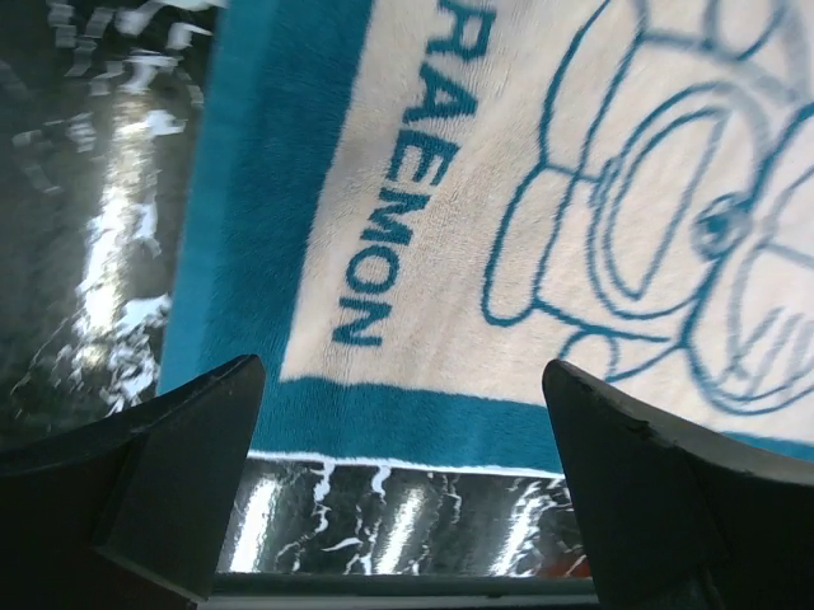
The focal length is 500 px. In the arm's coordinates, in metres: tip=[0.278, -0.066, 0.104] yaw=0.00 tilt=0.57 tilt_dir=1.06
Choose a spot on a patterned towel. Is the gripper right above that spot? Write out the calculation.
Patterned towel: at (453, 196)
Where the gripper would land: (344, 280)
Offset right in the image ~ 0.052 m
Offset up in the image ~ 0.038 m
Image right, in the arm's axes = (cos(yaw), sin(yaw)) = (cos(0.00), sin(0.00)) = (1.000, 0.000)
Image up, in the arm's axes = (-sin(yaw), cos(yaw)) = (0.000, 1.000)
Move = offset right * image right + offset up * image up = 0.052 * (1.000, 0.000) + 0.038 * (0.000, 1.000) = (0.052, 0.038) m
New position = tip + move = (0.278, -0.066) + (0.052, 0.038) = (0.330, -0.028) m
Distance to move = sqrt(0.052**2 + 0.038**2) = 0.064 m
Lined up (within 0.02 m)? 0.064 >= 0.02, so no
